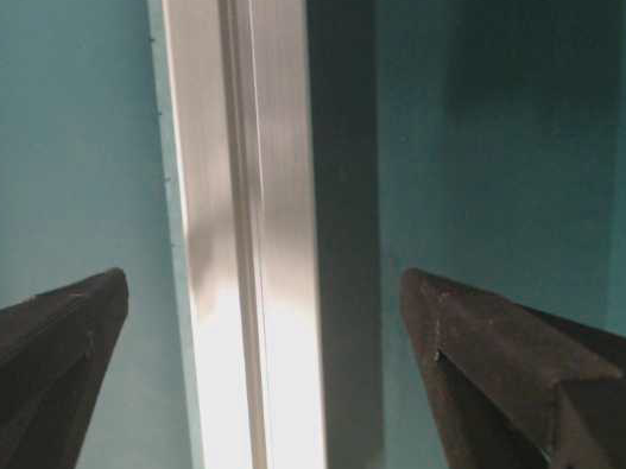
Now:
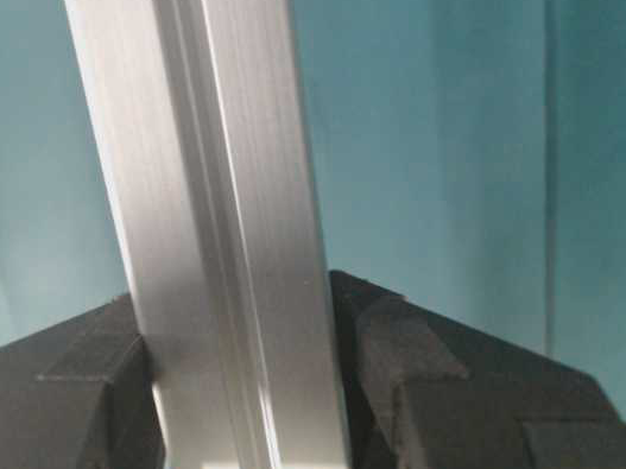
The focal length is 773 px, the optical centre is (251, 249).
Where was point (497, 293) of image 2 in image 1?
out of view
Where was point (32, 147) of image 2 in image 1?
out of view
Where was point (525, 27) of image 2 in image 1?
out of view
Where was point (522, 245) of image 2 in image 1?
out of view
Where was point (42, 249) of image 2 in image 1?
out of view
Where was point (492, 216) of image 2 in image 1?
out of view
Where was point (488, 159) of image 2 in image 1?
out of view
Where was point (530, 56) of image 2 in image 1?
out of view
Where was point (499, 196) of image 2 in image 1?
out of view
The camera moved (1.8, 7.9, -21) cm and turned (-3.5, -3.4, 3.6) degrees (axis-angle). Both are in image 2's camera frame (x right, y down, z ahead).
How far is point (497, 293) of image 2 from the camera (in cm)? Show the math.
Same point in image 1: out of view, so can't triangulate
Estimated depth: about 47.2 cm
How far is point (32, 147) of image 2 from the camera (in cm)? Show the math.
Same point in image 1: out of view, so can't triangulate
Estimated depth: about 44.4 cm
